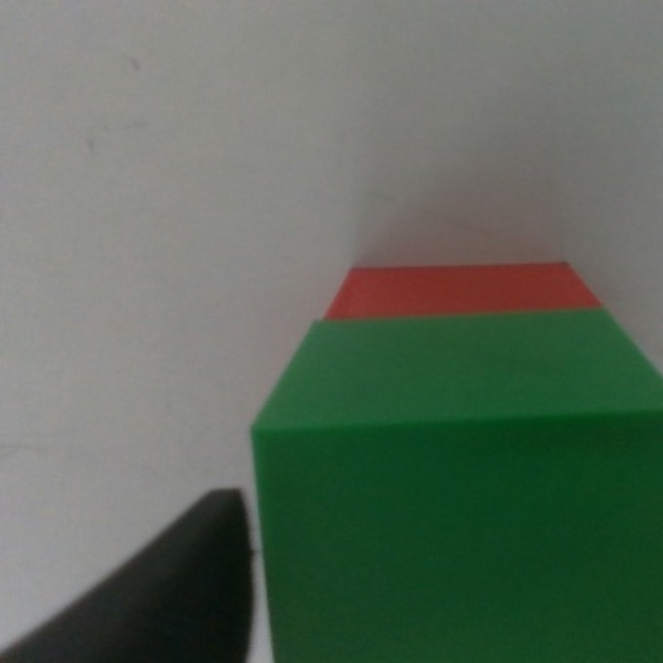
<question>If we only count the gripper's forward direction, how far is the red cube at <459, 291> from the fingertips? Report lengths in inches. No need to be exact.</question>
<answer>About 2 in</answer>
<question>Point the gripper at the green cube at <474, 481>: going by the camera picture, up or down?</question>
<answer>Up</answer>
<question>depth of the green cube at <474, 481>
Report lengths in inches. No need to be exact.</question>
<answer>About 4 in</answer>
